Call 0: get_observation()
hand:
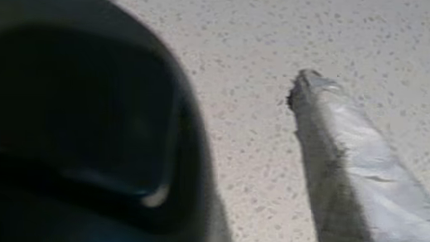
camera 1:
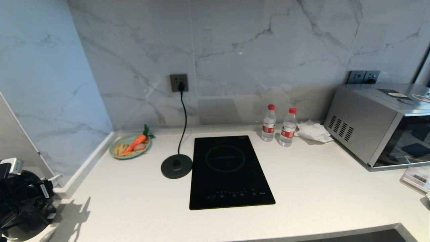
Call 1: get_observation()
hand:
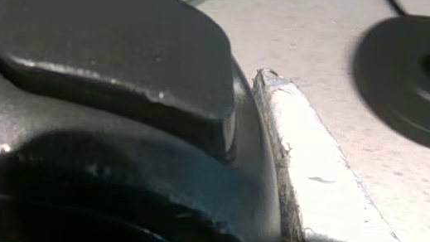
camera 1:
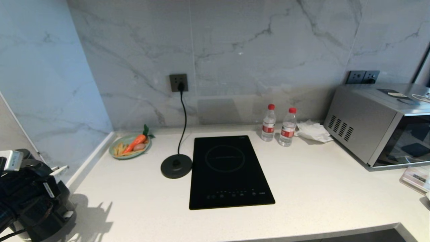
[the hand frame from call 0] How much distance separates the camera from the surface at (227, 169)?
The camera's distance to the surface at (227, 169) comes out to 291 mm.
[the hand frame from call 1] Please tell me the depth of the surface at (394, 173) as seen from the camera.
In camera coordinates, the surface at (394, 173) has a depth of 407 mm.
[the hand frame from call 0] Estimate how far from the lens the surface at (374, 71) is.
The camera sees the surface at (374, 71) at a depth of 342 mm.
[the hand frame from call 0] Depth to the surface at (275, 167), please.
The camera's distance to the surface at (275, 167) comes out to 296 mm.
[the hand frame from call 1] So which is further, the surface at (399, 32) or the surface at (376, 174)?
Comparing the surface at (376, 174) and the surface at (399, 32), the more distant object is the surface at (399, 32).
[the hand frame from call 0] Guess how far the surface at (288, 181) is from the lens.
Measured from the camera, the surface at (288, 181) is 294 mm away.
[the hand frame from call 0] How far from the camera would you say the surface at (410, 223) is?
The surface at (410, 223) lies at roughly 94 mm from the camera.
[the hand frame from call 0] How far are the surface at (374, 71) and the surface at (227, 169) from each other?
The vector from the surface at (374, 71) to the surface at (227, 169) has a length of 118 mm.
